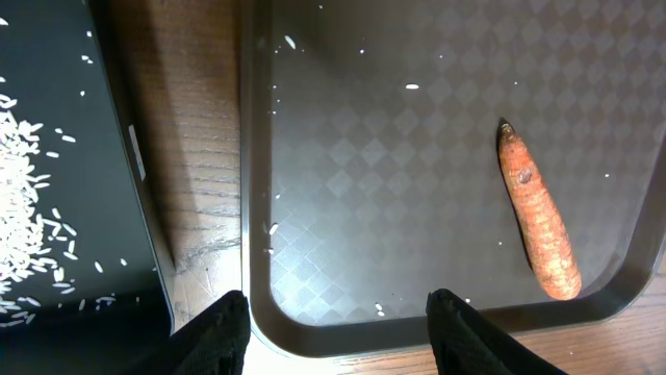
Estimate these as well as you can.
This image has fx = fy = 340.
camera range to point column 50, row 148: 15.0cm
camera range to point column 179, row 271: 18.2cm
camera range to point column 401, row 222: 20.6cm
